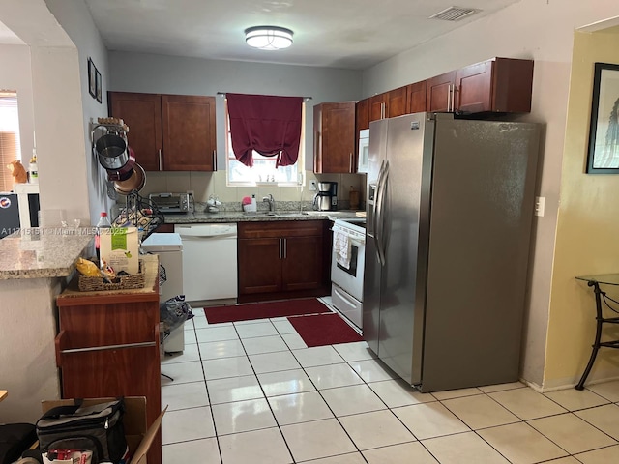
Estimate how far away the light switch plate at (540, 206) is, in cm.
288.3
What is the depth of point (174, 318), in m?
3.22
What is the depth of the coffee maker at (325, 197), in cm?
523.4
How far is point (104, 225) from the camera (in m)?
2.71
